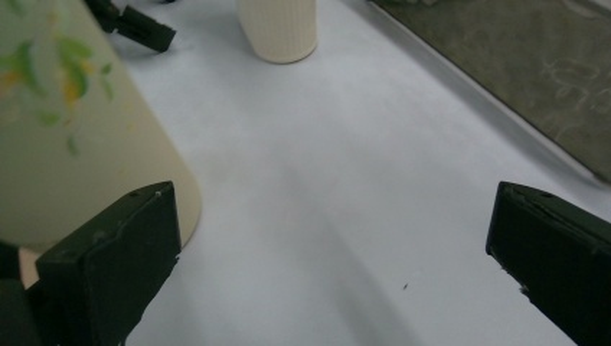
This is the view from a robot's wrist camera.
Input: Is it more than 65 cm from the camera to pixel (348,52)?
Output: No
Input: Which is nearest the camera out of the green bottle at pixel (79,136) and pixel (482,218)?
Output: The green bottle at pixel (79,136)
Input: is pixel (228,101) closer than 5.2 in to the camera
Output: No
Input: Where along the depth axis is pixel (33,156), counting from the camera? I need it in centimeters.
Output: 9.1 cm
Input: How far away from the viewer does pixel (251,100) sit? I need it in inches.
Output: 9.3 in
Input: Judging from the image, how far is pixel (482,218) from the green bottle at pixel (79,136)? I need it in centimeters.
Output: 19.3 cm
